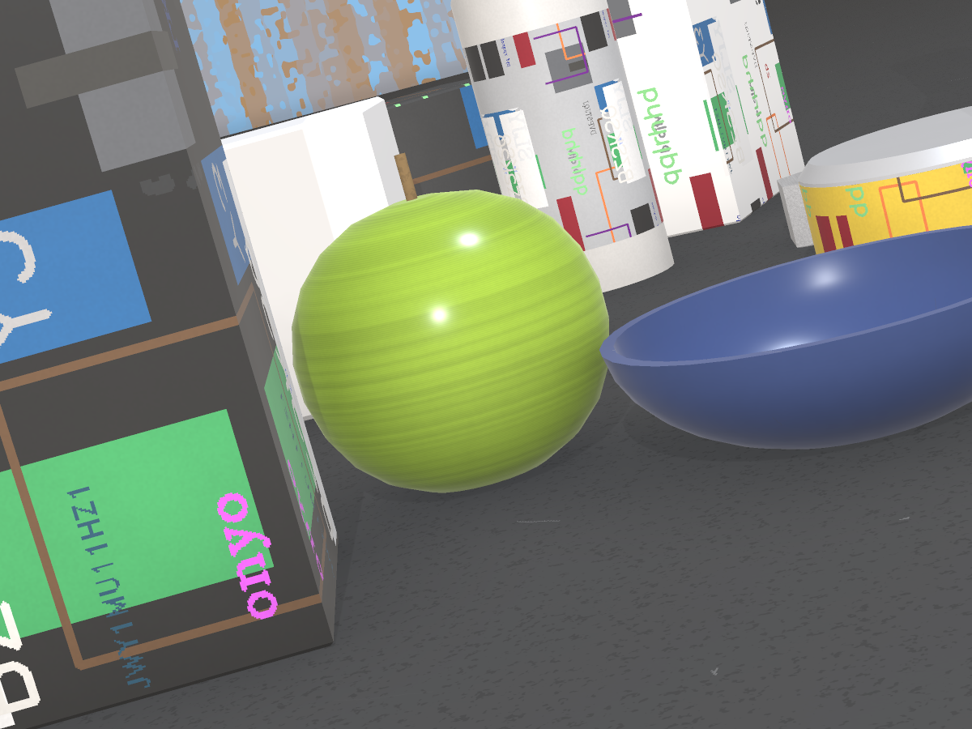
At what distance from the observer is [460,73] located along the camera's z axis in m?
3.488

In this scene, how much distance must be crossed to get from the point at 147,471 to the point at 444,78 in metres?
3.192

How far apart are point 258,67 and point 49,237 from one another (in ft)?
10.952

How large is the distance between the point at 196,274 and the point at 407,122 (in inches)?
14.13

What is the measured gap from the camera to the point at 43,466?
1.123ft

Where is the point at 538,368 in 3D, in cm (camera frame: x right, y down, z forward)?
(1.1, 0.1, 40.9)

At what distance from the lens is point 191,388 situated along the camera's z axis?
0.342 meters

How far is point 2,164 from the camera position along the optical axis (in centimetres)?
33.4

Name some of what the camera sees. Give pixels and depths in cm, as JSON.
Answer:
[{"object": "bowl", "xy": [817, 375], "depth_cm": 36.0}]

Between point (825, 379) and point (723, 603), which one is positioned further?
point (825, 379)

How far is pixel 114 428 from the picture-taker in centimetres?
34.2

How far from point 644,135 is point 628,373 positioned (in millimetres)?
360

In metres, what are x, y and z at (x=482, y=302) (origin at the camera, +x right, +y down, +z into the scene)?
(-0.001, -0.013, 0.404)

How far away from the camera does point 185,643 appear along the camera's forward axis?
349mm

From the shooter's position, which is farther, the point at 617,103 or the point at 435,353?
the point at 617,103

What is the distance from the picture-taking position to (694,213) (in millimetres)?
737

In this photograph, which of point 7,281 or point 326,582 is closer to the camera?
point 7,281

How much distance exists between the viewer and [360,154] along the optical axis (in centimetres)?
55.9
